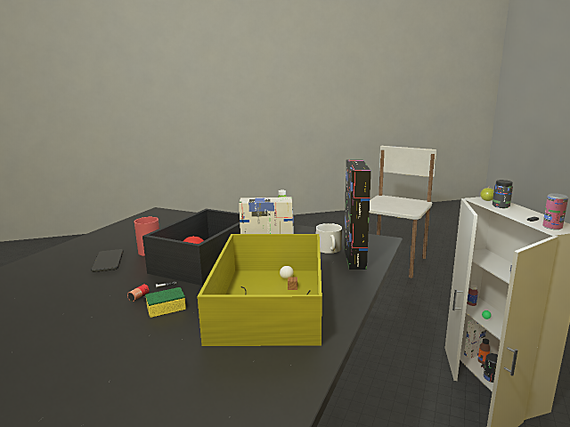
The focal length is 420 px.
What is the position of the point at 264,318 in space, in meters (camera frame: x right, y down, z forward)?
(-0.042, 0.223, 0.901)

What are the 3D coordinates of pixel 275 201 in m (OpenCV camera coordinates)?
(-0.028, -0.036, 1.266)

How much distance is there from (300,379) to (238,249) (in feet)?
1.725

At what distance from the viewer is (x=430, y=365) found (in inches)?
78.61

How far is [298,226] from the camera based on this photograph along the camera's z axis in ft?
5.489

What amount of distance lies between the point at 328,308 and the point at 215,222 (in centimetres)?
59.2

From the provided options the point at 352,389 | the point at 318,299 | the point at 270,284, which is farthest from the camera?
the point at 352,389

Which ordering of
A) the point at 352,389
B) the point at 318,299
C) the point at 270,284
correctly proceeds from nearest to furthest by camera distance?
the point at 318,299, the point at 270,284, the point at 352,389

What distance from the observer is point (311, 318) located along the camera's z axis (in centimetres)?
89.4

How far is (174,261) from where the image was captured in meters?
1.228

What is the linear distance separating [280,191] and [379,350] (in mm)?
1057

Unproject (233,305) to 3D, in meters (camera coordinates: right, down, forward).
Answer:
(-0.107, 0.194, 0.896)

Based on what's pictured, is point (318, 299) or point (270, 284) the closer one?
point (318, 299)

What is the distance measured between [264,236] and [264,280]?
0.425 ft

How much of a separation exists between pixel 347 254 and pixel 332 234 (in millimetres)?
103

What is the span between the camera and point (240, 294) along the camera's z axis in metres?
1.145

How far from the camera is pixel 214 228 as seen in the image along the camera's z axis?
1.503 meters

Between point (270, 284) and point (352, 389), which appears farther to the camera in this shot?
point (352, 389)

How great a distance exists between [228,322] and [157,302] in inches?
9.20

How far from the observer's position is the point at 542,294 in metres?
1.438

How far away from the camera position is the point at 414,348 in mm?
2130

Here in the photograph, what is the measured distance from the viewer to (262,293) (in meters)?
1.145
